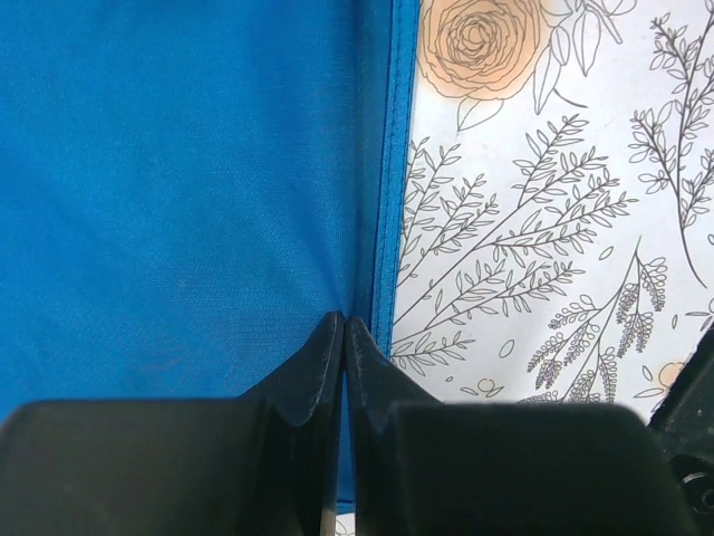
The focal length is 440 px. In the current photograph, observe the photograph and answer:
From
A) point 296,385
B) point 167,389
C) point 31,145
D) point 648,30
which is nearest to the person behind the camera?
point 296,385

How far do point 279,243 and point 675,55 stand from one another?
0.450 feet

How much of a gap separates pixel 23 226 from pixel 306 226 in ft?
0.35

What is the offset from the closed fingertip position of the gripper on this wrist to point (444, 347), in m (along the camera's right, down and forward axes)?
(0.037, 0.010, 0.013)

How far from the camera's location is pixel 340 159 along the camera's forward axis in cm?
14.5

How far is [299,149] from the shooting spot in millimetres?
145

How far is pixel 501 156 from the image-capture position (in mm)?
143

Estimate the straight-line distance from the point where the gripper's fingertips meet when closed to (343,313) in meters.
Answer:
0.009

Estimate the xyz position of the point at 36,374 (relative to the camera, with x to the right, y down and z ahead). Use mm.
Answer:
(-128, 42, 177)

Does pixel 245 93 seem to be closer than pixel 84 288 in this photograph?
Yes

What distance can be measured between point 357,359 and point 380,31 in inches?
3.92

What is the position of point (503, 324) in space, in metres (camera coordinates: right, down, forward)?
(0.056, 0.019, 0.158)

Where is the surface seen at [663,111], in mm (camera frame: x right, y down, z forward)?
(98, -50, 135)

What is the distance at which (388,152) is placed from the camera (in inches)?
5.65

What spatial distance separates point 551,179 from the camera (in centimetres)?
14.3

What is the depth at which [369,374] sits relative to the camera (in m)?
0.09

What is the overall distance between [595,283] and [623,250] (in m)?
0.01

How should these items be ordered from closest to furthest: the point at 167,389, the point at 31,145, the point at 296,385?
1. the point at 296,385
2. the point at 31,145
3. the point at 167,389

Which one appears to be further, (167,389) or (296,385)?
(167,389)

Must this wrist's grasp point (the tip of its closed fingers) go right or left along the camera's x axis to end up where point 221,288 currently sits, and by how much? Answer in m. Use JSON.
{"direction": "left", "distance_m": 0.045}

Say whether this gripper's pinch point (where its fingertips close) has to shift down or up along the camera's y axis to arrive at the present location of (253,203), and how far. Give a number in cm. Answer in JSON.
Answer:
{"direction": "up", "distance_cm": 4.2}

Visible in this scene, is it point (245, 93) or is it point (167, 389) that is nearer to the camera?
point (245, 93)

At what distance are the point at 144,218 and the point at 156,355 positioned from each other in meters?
0.05

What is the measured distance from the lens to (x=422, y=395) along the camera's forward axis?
81mm

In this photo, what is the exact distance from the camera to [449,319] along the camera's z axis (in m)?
0.16

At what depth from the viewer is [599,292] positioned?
0.500ft

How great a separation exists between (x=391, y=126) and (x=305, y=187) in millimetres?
34
